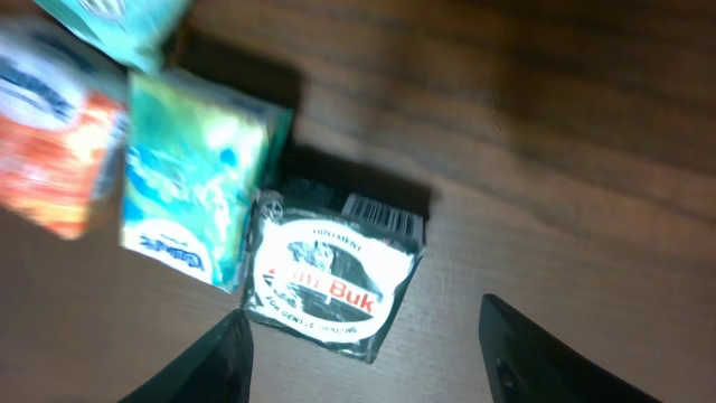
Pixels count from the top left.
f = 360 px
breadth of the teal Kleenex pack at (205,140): 4.7 centimeters
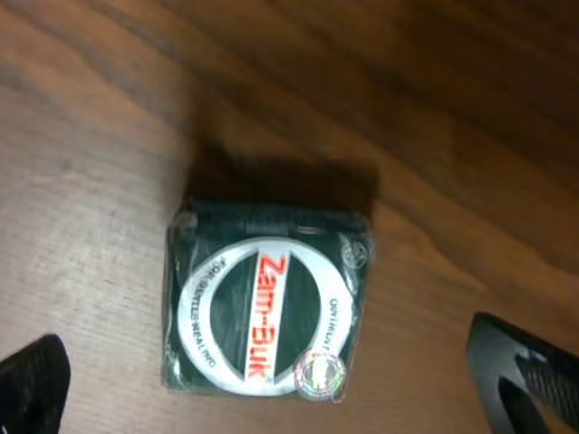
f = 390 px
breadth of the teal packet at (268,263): 6.1 centimeters
